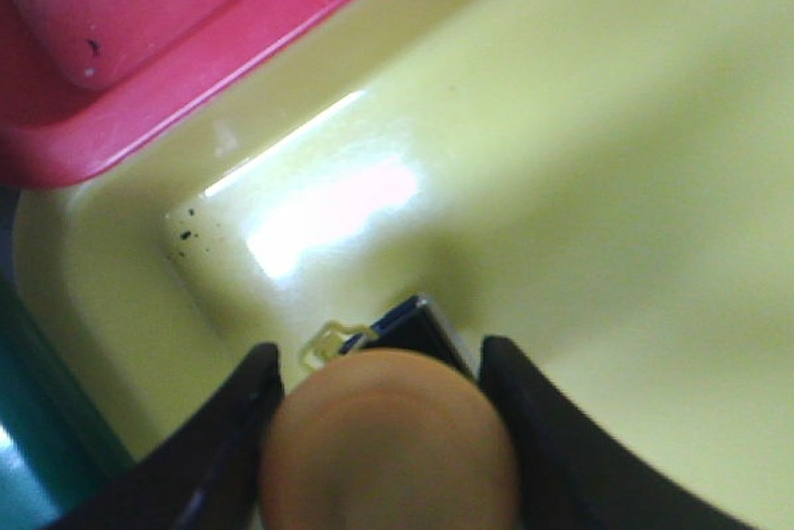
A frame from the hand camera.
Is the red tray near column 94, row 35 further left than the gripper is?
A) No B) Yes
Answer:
B)
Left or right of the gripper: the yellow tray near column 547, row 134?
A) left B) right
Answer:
B)
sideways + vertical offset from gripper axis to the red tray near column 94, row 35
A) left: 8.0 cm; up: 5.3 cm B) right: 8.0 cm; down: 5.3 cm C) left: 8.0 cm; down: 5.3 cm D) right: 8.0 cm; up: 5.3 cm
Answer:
A)
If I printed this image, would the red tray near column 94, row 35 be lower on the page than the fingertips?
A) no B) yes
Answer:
A)
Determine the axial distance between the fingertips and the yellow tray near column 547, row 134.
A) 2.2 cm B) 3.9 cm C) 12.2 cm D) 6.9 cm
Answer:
D)
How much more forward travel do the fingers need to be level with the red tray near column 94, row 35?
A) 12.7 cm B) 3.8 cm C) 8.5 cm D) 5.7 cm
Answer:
C)
